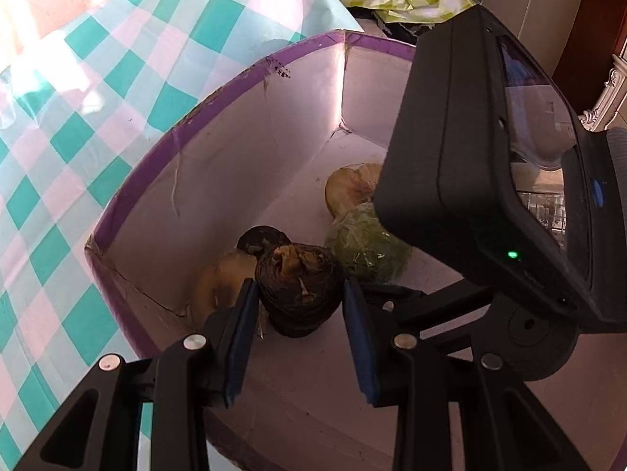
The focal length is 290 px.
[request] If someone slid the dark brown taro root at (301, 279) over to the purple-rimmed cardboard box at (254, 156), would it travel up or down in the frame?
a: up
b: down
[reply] a
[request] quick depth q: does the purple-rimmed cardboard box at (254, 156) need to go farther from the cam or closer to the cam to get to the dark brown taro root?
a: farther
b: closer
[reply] b
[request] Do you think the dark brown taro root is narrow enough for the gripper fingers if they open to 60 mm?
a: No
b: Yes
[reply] b
